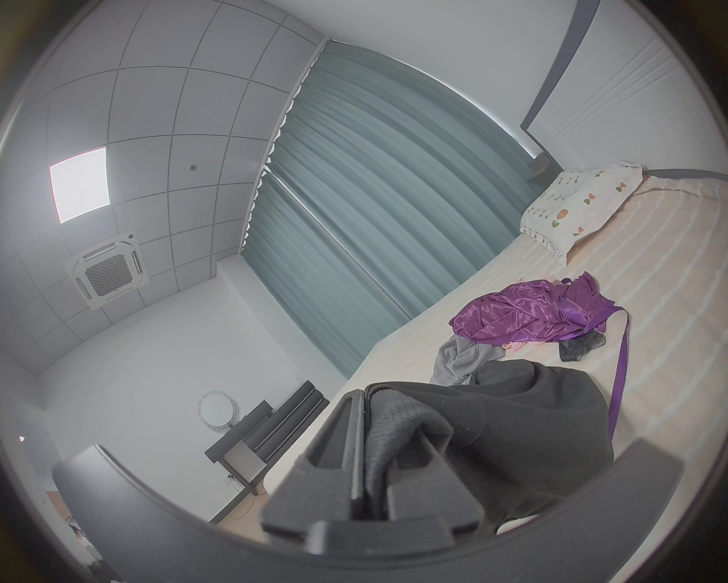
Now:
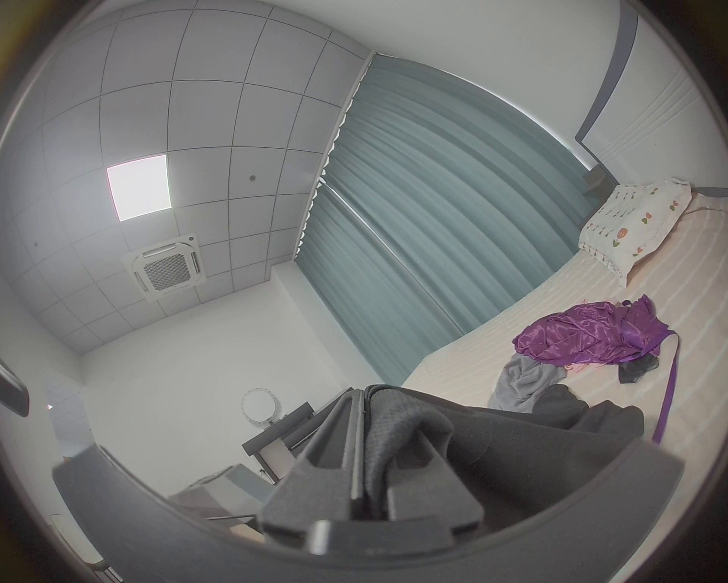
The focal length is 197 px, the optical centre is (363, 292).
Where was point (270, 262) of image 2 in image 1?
[215, 257]
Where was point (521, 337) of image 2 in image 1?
[457, 318]
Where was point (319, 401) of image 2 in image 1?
[277, 398]
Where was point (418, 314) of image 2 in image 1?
[367, 302]
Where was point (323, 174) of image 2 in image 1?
[268, 162]
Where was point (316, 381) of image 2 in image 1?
[271, 378]
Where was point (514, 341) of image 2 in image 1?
[451, 322]
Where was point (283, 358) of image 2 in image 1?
[236, 357]
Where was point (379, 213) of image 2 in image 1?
[325, 202]
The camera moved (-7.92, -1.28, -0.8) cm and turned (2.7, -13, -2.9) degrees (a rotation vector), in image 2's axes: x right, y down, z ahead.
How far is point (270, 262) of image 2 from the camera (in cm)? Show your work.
Same point in image 1: (215, 257)
Lens distortion: too large to triangulate
Depth ≈ 316.1 cm
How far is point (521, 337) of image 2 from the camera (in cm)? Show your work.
Same point in image 1: (457, 318)
Lens distortion: too large to triangulate
Depth ≈ 48.5 cm
